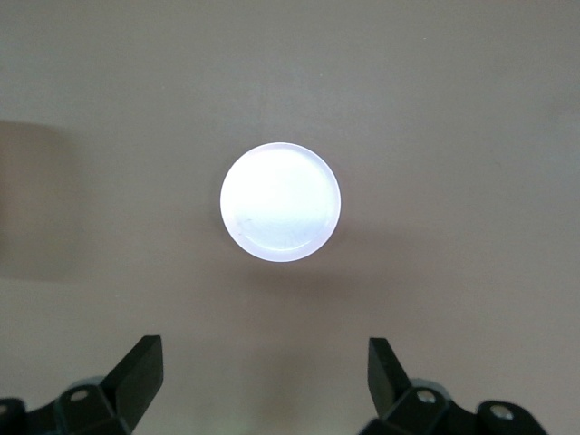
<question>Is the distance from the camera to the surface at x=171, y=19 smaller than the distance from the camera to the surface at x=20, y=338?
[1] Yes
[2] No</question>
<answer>1</answer>
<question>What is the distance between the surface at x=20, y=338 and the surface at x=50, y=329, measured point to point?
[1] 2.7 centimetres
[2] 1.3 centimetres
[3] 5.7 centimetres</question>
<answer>3</answer>
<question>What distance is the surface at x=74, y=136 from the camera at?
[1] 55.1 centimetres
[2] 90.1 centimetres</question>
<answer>1</answer>
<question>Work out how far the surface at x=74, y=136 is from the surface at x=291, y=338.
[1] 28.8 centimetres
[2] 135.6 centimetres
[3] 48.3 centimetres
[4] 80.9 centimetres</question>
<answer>3</answer>
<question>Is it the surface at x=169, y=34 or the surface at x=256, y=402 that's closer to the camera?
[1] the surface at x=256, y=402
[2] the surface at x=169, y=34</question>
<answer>2</answer>
